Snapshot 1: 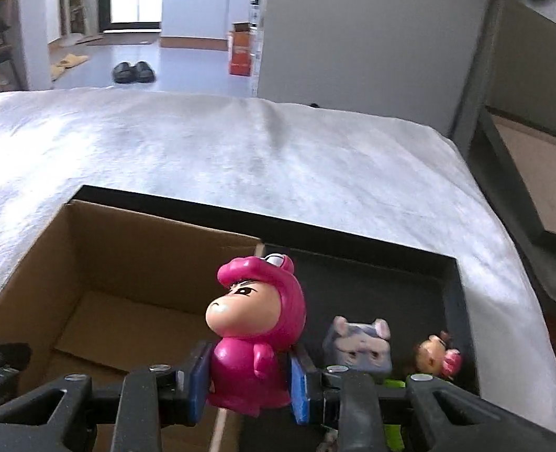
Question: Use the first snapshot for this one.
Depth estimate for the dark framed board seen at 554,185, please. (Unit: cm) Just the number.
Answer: 57.7

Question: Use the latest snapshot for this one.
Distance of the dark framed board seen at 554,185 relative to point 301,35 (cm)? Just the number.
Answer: 108.0

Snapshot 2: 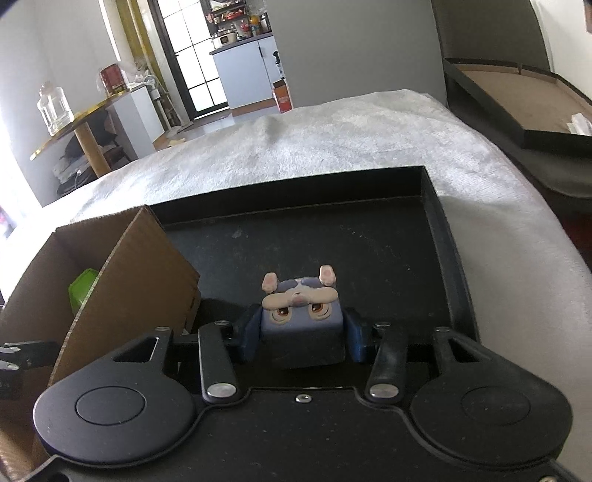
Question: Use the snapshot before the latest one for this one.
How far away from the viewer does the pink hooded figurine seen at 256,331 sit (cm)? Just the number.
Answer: 11.9

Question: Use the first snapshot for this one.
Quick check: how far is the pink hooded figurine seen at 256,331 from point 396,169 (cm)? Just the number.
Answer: 46.0

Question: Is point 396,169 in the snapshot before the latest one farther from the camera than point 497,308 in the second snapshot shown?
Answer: yes

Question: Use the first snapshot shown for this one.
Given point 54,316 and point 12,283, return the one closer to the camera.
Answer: point 12,283

